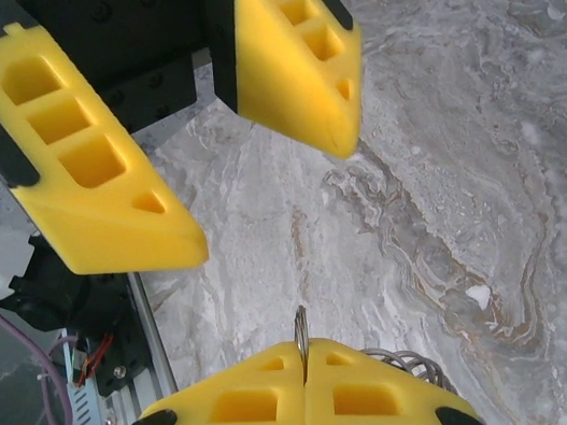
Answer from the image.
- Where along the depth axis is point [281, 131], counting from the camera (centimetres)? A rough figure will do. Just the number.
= 15
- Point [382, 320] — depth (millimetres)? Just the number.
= 384
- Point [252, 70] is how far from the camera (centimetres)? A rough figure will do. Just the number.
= 14
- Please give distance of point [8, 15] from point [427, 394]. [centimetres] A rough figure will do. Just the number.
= 12
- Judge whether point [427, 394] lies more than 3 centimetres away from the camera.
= Yes.
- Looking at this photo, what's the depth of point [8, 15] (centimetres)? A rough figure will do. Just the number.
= 10
